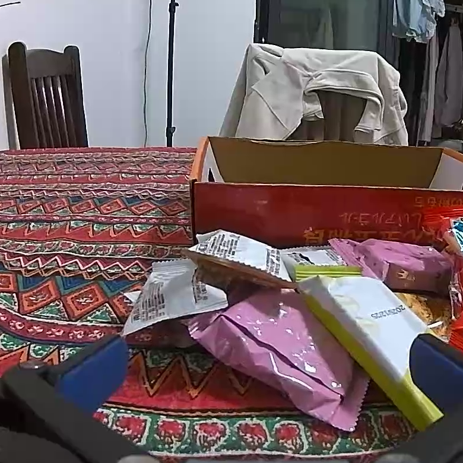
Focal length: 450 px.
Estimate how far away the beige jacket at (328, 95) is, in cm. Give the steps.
Actual size ≈ 54.2 cm
Edge pixels: (234, 89), (405, 101)
Size in pixels = √((405 - 234)² + (101 - 89)²) = 171 px
Distance = focal length × actual size / size in pixels = 450 × 54.2 / 171 = 142.6 cm
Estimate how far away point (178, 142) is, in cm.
196.7
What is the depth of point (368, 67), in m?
1.30
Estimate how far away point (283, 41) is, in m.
2.08
